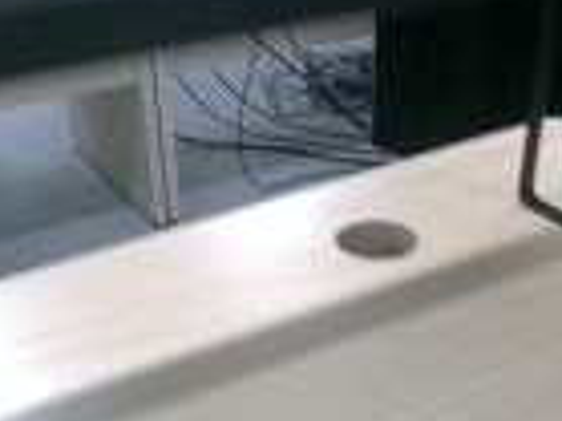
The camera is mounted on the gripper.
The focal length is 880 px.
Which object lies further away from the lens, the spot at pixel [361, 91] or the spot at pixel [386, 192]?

the spot at pixel [361, 91]

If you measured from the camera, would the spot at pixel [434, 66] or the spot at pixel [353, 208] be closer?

the spot at pixel [353, 208]

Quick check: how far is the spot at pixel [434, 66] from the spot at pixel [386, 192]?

1.442 meters

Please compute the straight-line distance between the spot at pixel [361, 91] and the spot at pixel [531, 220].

2.190 meters

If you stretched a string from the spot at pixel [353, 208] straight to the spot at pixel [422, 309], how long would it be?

0.115 meters

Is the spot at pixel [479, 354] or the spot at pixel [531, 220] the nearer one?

the spot at pixel [479, 354]

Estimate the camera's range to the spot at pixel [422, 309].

0.438 meters

